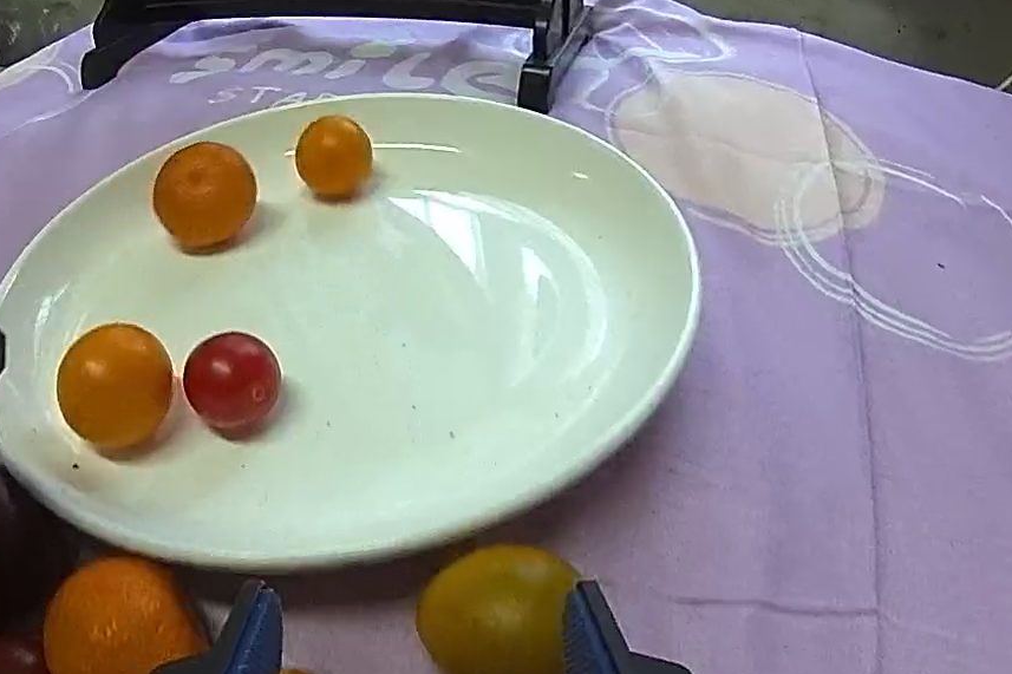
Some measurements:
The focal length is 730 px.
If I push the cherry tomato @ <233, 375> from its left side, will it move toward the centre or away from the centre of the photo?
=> Toward the centre.
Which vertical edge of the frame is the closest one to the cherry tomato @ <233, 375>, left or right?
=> Left.
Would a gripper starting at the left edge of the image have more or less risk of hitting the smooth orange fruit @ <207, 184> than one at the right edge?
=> More.
